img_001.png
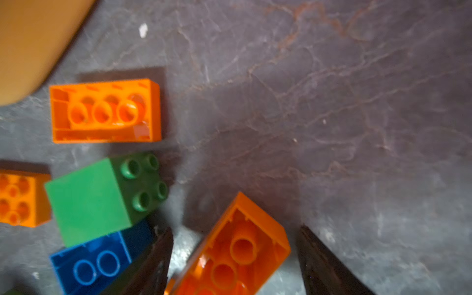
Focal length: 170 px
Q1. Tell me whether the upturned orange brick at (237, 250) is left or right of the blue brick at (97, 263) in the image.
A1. right

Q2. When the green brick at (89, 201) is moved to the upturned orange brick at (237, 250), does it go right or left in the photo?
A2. right

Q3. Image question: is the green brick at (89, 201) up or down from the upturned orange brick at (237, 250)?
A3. up

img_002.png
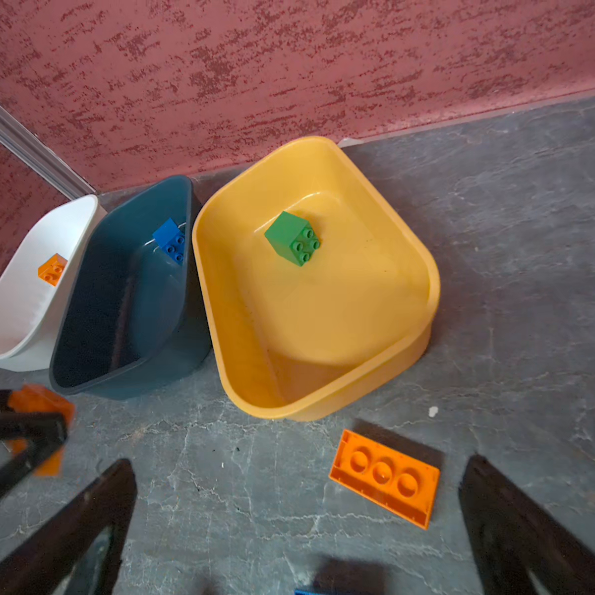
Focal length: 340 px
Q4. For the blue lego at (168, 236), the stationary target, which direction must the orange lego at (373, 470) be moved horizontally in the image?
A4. left

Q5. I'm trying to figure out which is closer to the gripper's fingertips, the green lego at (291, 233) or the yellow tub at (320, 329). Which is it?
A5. yellow tub

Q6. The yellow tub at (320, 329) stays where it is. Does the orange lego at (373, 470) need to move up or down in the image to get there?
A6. up

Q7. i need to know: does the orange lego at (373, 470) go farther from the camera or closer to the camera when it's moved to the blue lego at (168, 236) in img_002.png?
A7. farther

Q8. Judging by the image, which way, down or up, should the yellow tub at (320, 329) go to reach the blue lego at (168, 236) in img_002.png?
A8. up

